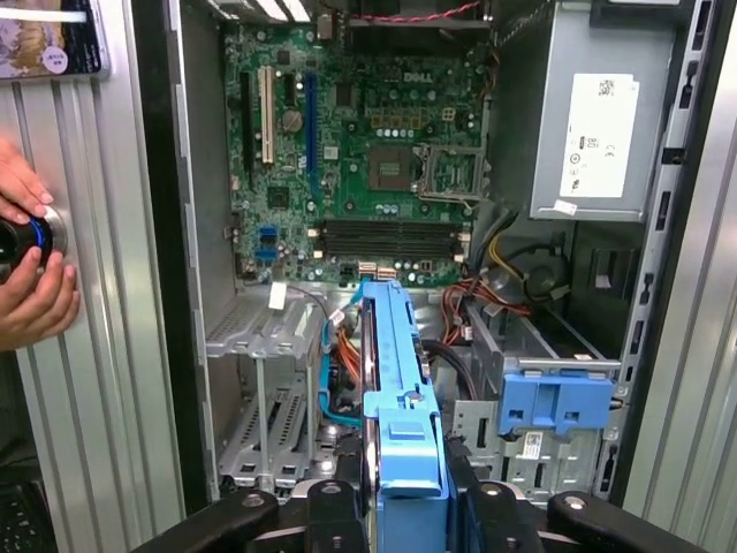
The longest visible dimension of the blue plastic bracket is 84 mm.
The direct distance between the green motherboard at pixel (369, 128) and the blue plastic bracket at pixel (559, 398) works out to 291 mm.
